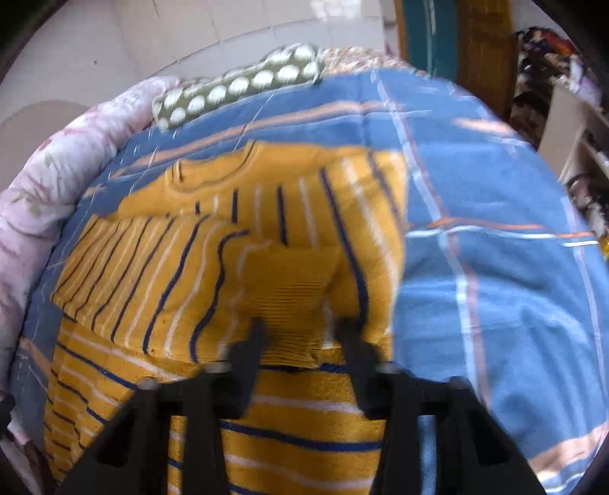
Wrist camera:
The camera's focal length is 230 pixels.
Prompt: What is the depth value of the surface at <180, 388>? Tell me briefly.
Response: It's 6.6cm away.

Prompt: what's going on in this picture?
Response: a black two-fingered gripper is over a mustard yellow striped garment with one sleeve folded across it, lying on a blue bed with a pillow and a floral cover behind.

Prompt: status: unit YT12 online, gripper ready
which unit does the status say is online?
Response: YT12

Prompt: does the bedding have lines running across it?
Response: yes, it does

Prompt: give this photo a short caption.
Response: a gripper reaches toward a partly folded yellow striped top on a bed.

